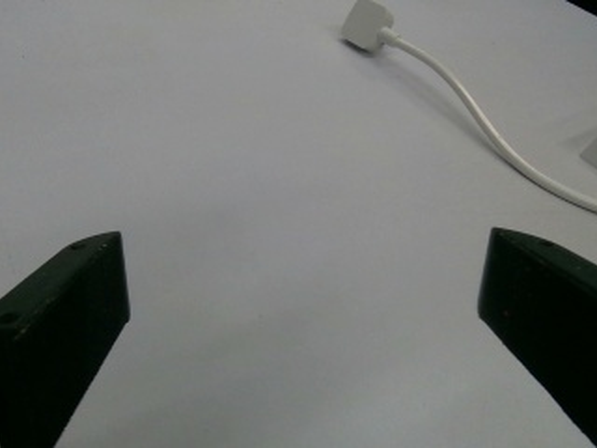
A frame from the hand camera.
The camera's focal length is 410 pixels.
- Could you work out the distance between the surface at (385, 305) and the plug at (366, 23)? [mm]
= 263
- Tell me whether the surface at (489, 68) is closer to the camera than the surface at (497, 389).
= no
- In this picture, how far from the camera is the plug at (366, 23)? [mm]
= 346
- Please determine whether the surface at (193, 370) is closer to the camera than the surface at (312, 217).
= yes
